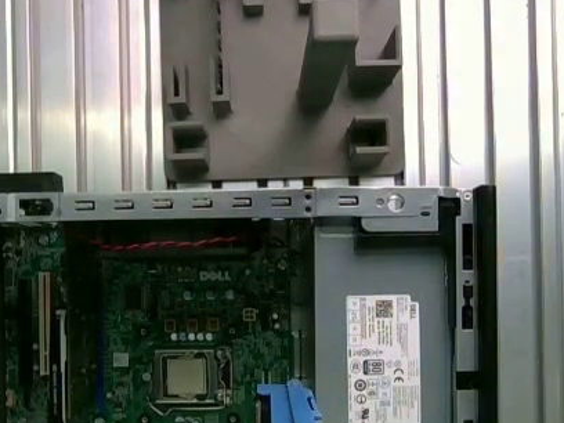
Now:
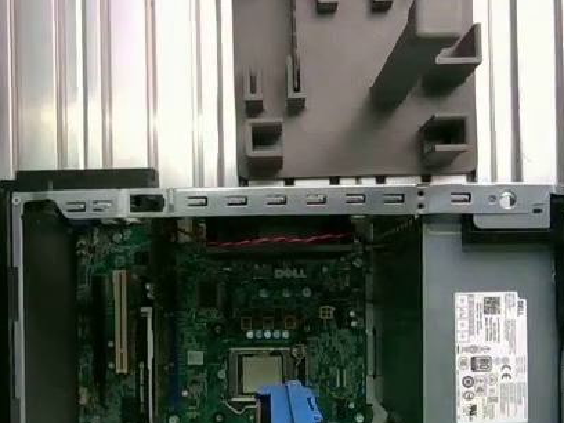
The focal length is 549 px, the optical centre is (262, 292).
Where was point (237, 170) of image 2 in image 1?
[164, 173]
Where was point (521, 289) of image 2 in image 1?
[414, 292]
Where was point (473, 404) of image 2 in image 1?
[365, 407]
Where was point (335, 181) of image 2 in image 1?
[263, 184]
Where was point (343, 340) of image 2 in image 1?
[268, 342]
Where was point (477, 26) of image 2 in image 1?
[397, 29]
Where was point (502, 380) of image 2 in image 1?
[394, 384]
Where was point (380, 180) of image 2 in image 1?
[308, 182]
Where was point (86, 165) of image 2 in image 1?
[14, 168]
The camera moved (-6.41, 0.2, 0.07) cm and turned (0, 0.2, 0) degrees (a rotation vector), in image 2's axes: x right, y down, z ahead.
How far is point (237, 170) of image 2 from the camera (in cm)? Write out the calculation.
In image 1: (164, 173)
Lens distortion: small
Corrected for the turn = (164, 173) rotated by (0, -0.2, 0) degrees = (162, 173)
Shift in x = 162 - 237 = -75 px
Pixels from centre = 162 - 262 = -100 px
Depth = (focal length * move right - pixels from centre * move ahead) / shift = (549 * (-6.41) - (-100) * 0.07) / (-75) = (-3519.09 - (-7)) / (-75) = -3512.09 / (-75) = 46.8 cm
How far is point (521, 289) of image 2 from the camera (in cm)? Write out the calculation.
In image 1: (414, 292)
Lens distortion: small
Corrected for the turn = (414, 292) rotated by (0, -0.2, 0) degrees = (412, 292)
Shift in x = 412 - 521 = -109 px
Pixels from centre = 412 - 262 = 150 px
Depth = (focal length * move right - pixels from centre * move ahead) / shift = (549 * (-6.41) - 150 * 0.07) / (-109) = (-3519.09 - 10.5) / (-109) = -3529.59 / (-109) = 32.4 cm
